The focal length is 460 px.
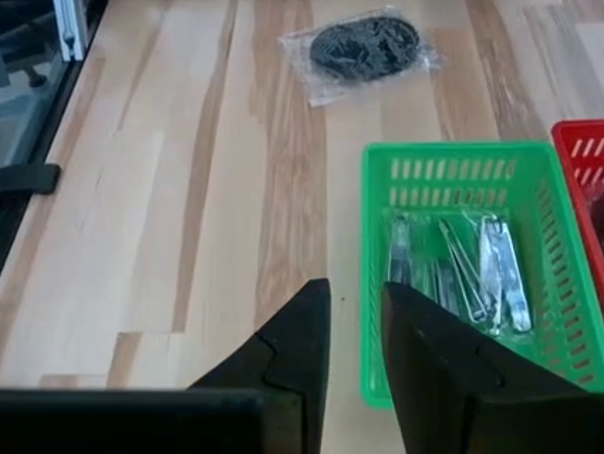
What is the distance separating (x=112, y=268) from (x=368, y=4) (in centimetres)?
33.7

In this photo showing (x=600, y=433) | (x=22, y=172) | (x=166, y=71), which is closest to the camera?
(x=600, y=433)

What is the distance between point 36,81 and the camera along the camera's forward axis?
59.09 inches

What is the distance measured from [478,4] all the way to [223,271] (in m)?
0.34

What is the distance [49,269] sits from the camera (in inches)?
13.04

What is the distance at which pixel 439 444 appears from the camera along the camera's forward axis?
71 millimetres

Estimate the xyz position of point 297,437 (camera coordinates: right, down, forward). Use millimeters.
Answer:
(0, 26, 57)

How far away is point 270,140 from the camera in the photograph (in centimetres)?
37.0

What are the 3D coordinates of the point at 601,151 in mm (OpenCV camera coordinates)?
(190, -48, 286)

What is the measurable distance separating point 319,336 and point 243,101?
13.66 inches

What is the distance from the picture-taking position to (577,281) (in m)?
0.23

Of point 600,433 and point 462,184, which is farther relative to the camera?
point 462,184

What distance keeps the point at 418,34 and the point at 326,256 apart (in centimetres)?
23.8

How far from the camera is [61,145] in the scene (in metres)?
0.39

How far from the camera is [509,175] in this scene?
0.29 meters

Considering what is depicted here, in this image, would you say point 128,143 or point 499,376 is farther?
point 128,143

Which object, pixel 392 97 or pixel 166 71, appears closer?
pixel 392 97

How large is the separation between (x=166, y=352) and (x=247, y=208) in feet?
0.37

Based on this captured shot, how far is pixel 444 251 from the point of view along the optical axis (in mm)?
300

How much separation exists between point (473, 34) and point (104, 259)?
0.36m

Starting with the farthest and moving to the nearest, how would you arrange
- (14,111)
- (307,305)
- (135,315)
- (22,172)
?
(14,111) > (22,172) > (135,315) > (307,305)

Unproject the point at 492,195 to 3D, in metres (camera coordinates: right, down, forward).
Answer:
(0.125, -0.021, 0.301)

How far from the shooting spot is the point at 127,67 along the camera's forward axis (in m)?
0.43
